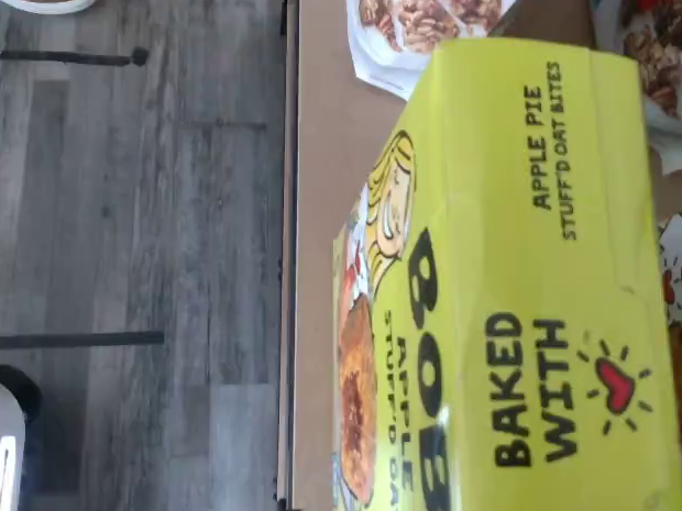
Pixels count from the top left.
Query: distance camera the spot at pixel [664, 424]
Result: 12.8 centimetres
Query: If you measured straight from the spot at pixel [11, 299] to the spot at pixel [241, 21] with a ruler, what would you get?
Result: 58.6 centimetres
Query: What's the z-distance of the spot at pixel [152, 104] from the camera?
Result: 109.0 centimetres
Query: More than 80 centimetres between the camera and the spot at pixel [241, 21]? Write 1 for yes and 0 for no.
Result: 1
Query: I need to know: is the spot at pixel [227, 129] over 150 centimetres from the camera? Write 1 for yes and 0 for no.
Result: 0
Query: Is the spot at pixel [11, 299] more than 50 centimetres from where the picture was taken? Write 1 for yes and 0 for no.
Result: 1
